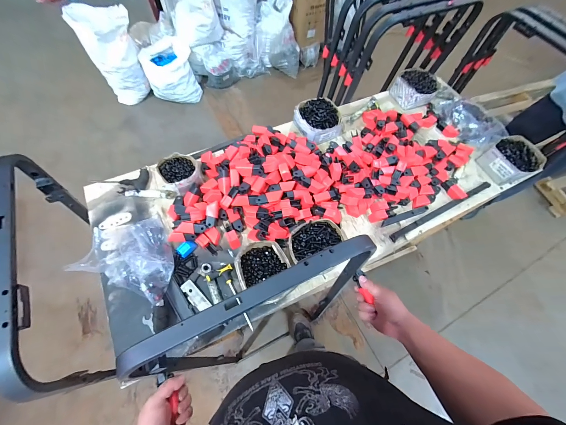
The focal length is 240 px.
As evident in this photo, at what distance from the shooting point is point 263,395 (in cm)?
32.0

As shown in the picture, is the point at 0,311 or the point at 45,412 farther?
the point at 45,412

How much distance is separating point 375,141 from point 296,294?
692mm

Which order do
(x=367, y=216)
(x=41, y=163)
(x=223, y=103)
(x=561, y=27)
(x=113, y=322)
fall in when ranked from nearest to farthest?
1. (x=113, y=322)
2. (x=367, y=216)
3. (x=561, y=27)
4. (x=41, y=163)
5. (x=223, y=103)

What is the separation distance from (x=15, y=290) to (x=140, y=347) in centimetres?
23.6

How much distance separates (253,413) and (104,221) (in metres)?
0.727

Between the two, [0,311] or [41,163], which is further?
[41,163]

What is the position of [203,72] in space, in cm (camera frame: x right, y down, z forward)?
(-78.2, -137.2, 234.8)

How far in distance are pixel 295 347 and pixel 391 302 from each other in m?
0.869

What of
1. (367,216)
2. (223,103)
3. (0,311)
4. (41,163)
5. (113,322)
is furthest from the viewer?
(223,103)

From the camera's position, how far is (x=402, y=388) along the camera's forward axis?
3.971 feet

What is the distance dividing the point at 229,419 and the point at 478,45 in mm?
1776

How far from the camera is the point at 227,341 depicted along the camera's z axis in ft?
4.250

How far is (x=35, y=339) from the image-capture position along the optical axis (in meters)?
1.178

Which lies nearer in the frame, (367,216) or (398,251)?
(367,216)

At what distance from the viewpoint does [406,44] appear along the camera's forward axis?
145.8 cm

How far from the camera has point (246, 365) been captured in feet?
4.064

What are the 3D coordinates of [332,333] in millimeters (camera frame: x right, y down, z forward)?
(277, 672, 1327)

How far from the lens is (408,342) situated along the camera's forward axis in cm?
47.9

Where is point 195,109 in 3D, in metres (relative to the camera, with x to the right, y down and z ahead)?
(-0.807, -0.954, 2.205)

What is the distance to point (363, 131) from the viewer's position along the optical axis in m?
1.001

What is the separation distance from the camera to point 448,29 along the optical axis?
1.233 meters

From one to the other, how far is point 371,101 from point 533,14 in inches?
33.32
